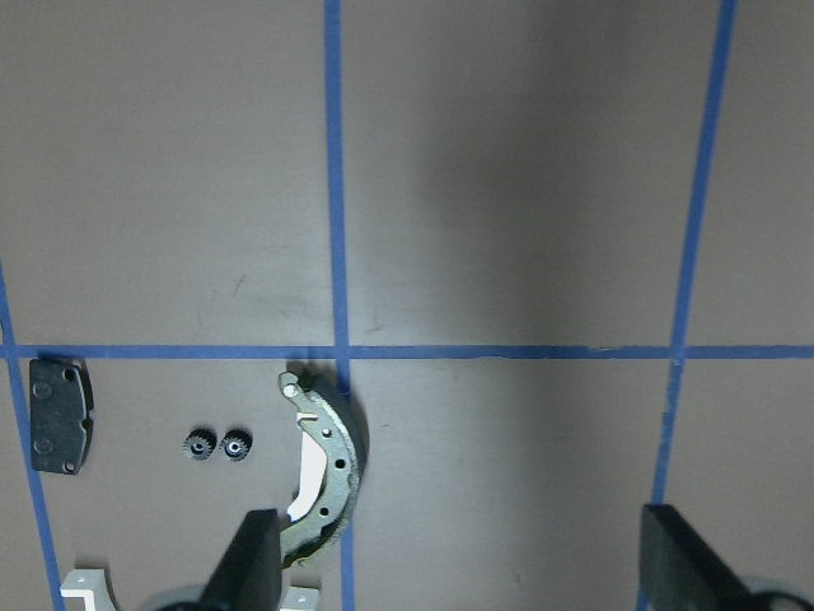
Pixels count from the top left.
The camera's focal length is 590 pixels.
* **distance from fingertips to the small black gear at (199, 444):** 34 centimetres
